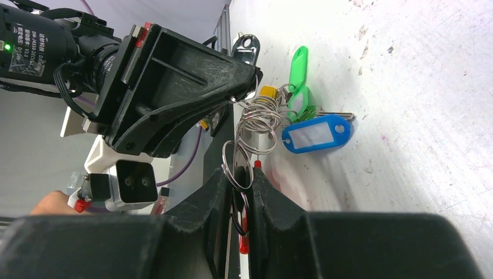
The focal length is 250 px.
the blue tag width (real) (millimetres) = 22
range to the blue tag (millimetres) = 166
